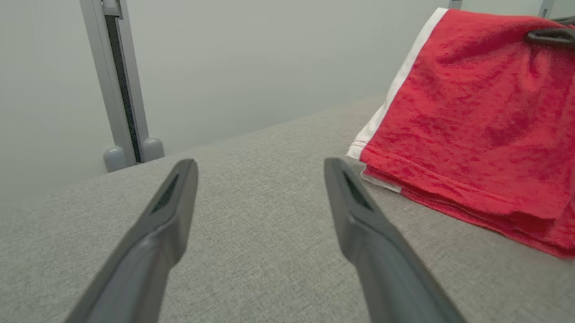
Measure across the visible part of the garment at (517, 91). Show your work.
Actual span ≈ 16.7 cm
Edges: (459, 219), (550, 20)
Span in pixels = √((550 - 459)² + (219 - 20)²) = 219 px
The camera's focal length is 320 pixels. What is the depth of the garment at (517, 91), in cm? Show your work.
Distance from the camera = focal length × actual span / span in pixels = 320 × 16.7 / 219 = 24.4 cm
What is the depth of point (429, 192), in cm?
26.2
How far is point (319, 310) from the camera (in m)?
0.182
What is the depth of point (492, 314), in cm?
18.2
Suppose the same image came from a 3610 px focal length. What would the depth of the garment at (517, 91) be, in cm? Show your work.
Distance from the camera = focal length × actual span / span in pixels = 3610 × 16.7 / 219 = 275.3 cm
